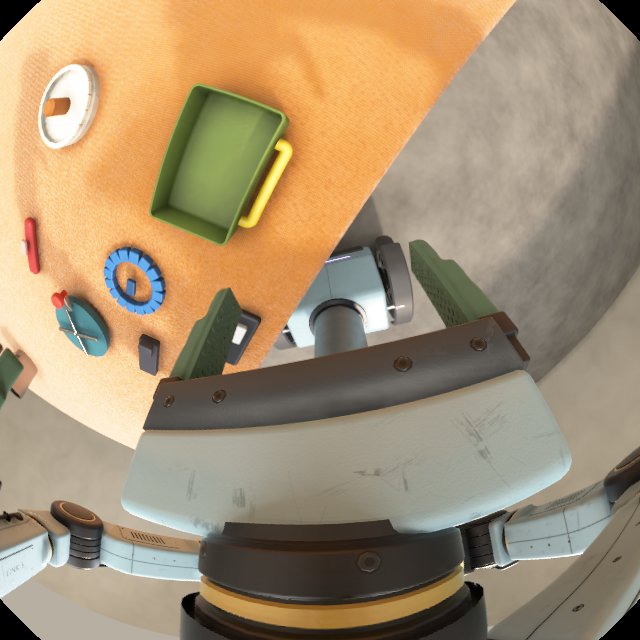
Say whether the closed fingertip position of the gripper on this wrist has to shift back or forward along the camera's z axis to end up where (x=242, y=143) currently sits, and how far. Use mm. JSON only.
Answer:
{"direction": "forward", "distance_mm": 66}

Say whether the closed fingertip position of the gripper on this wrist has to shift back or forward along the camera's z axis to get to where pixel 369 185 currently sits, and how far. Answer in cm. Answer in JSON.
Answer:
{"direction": "forward", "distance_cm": 10.4}

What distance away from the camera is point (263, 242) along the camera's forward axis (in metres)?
0.30

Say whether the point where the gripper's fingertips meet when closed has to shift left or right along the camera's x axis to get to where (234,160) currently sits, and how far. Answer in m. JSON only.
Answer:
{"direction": "left", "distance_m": 0.092}

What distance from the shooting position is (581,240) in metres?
0.96

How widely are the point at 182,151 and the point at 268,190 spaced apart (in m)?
0.12

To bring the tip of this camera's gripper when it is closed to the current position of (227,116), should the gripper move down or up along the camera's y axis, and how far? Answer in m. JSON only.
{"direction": "up", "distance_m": 0.187}

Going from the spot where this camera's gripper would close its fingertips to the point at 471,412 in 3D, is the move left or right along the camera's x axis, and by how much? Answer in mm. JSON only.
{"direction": "right", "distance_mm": 31}

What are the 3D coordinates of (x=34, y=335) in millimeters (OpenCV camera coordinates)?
(-797, 43, 389)

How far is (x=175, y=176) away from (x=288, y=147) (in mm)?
139

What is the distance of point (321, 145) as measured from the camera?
22.5 centimetres

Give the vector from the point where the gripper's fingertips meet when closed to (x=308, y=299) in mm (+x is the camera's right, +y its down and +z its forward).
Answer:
(-38, -42, 687)

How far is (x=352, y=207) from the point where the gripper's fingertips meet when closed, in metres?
0.16

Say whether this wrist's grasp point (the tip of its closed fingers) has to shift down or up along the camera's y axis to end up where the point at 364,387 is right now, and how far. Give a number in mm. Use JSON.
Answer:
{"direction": "down", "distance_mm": 41}

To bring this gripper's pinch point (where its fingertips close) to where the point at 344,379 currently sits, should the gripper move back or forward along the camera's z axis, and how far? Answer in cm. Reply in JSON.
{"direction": "back", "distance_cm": 9.0}

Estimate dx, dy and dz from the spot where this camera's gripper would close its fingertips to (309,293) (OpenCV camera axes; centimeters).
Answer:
(-3.5, -6.3, 69.9)

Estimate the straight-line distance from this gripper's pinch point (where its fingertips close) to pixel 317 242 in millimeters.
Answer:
162

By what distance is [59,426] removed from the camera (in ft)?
5.46

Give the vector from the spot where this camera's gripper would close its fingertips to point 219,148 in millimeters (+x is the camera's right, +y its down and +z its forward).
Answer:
(-108, -159, 67)

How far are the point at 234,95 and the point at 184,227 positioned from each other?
14.5 centimetres
